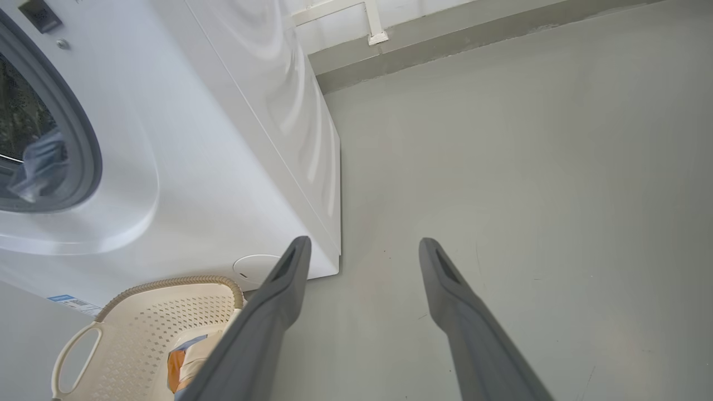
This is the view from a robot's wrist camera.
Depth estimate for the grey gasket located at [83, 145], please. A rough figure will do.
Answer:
27 centimetres
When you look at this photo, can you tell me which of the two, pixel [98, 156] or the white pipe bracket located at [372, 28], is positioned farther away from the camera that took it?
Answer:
The white pipe bracket located at [372, 28]
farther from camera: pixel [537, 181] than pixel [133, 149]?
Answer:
Yes
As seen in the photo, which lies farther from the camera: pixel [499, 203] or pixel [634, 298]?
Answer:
Pixel [499, 203]
